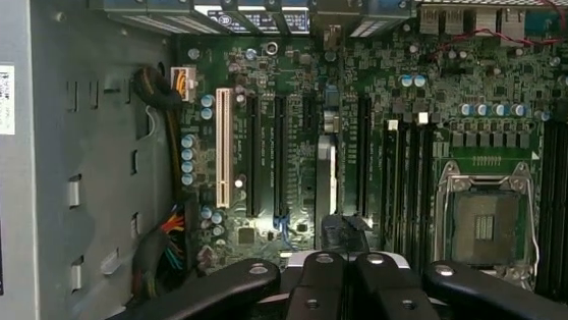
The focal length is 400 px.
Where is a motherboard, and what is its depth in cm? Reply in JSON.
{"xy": [409, 128], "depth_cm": 29.7}
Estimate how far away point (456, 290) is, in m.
0.093
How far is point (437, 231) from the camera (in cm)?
30.6
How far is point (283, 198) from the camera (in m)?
0.301
